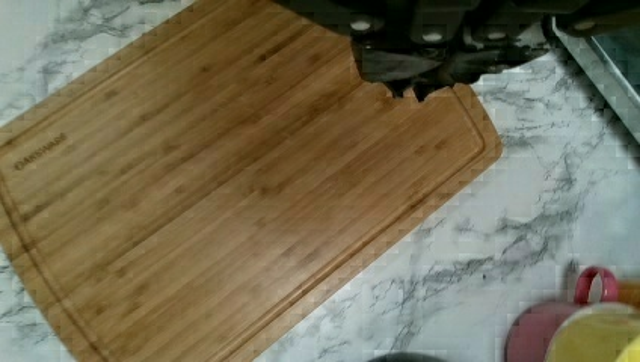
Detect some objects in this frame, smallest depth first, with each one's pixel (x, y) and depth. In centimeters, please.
- pink cup: [529, 338]; 39.0 cm
- wooden cutting board: [215, 180]; 41.2 cm

